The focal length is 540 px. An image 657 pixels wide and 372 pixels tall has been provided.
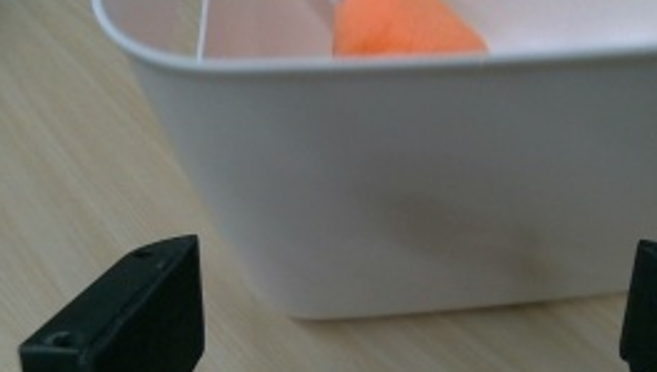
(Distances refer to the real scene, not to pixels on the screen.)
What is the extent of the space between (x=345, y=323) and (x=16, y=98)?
0.840 feet

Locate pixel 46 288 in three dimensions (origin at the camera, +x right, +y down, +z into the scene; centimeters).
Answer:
(-13.3, 4.9, 25.9)

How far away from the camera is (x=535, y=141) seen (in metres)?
0.14

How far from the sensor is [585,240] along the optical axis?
0.600 ft

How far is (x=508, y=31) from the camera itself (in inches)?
12.46

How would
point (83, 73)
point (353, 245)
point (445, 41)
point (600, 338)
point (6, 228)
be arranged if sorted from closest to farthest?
point (353, 245) → point (600, 338) → point (445, 41) → point (6, 228) → point (83, 73)

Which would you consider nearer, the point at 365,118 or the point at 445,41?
the point at 365,118

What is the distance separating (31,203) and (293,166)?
8.13 inches

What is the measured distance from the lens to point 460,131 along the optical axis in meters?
0.14

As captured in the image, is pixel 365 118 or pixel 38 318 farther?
pixel 38 318

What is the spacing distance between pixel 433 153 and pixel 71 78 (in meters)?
0.29

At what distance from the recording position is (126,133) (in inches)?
12.52

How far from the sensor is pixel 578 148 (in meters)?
0.15

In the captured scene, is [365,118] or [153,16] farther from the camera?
[153,16]

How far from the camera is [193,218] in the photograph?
0.28m

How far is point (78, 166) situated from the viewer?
30.6 cm

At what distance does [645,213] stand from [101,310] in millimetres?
169

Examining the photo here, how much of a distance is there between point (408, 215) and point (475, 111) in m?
0.04

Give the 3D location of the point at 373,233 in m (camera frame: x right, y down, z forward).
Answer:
(0.015, 0.015, 0.173)

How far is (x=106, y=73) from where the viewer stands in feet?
1.16

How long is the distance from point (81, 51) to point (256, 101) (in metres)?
0.29

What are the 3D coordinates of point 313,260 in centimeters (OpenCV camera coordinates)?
(-0.5, 2.6, 18.6)

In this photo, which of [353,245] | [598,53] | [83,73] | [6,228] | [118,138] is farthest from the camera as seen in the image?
[83,73]
